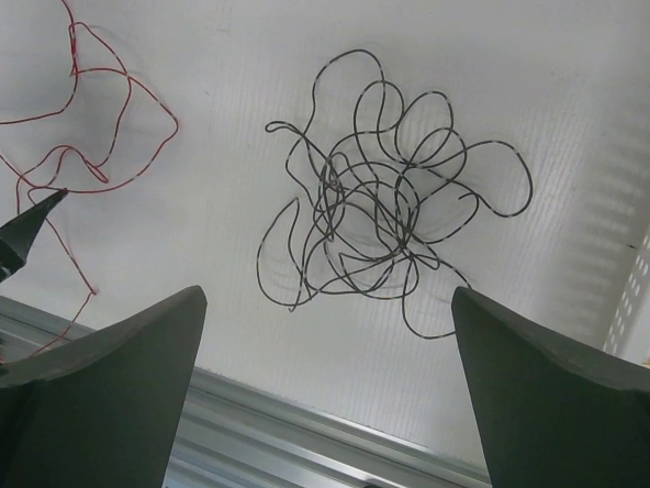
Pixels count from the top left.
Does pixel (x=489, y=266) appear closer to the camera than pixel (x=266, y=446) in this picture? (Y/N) Y
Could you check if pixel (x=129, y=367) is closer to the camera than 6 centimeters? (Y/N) N
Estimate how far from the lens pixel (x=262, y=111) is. about 30.1 centimeters
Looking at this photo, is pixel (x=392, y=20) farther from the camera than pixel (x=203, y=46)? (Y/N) N
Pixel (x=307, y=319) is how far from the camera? about 32.5 centimeters
